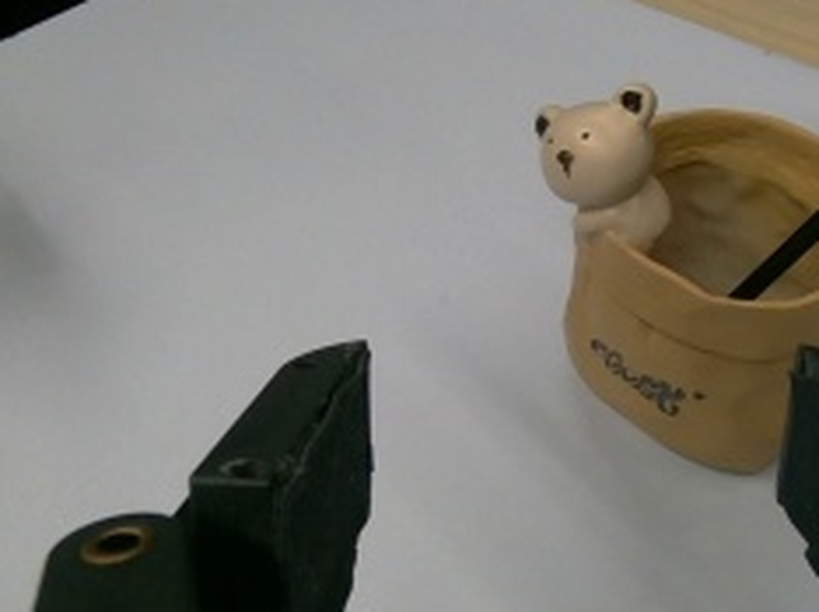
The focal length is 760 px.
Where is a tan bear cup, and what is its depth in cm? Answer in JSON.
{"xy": [680, 351], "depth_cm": 18.8}
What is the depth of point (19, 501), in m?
0.257
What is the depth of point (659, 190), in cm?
18.8
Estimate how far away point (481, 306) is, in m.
0.279
